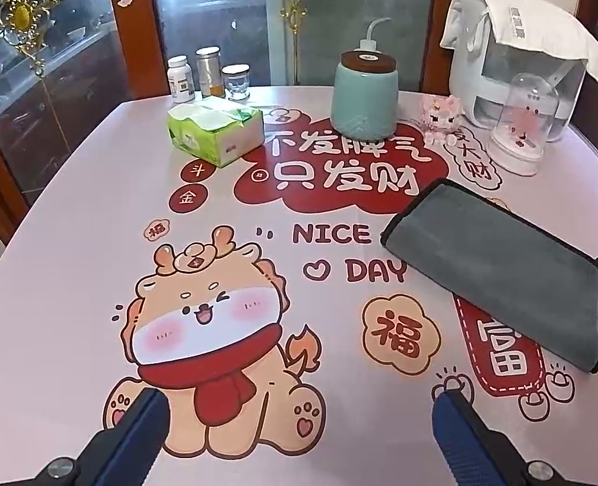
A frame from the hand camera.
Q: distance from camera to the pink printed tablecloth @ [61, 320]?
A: 0.360 metres
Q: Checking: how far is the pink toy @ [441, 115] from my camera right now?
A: 0.564 metres
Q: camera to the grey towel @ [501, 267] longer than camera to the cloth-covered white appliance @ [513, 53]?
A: No
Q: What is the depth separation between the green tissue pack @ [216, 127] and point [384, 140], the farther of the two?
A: 0.087 metres
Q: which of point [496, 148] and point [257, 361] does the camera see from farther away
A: Point [496, 148]
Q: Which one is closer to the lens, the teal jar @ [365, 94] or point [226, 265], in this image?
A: Point [226, 265]
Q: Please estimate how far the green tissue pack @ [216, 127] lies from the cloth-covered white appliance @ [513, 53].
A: 0.552 metres
